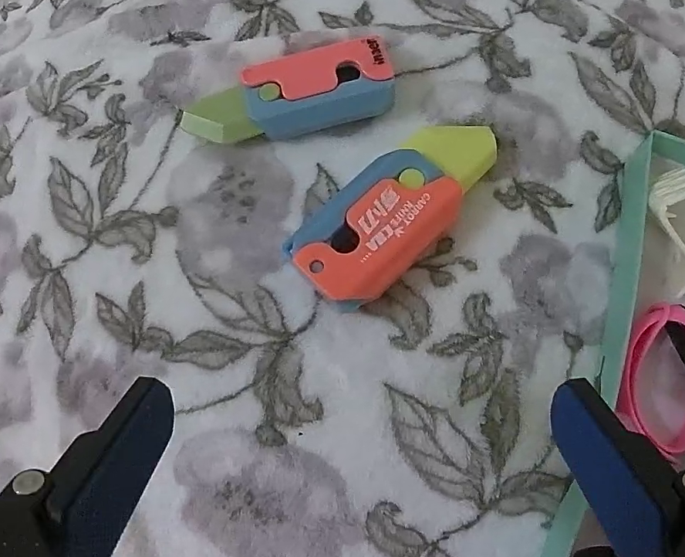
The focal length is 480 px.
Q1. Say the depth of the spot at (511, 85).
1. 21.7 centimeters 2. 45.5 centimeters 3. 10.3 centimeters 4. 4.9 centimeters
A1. 1

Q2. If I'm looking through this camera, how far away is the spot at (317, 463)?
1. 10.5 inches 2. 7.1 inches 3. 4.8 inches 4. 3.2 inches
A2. 2

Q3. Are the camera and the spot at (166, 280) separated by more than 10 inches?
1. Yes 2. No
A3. 2

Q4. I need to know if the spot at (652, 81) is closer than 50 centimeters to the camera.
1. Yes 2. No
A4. 1

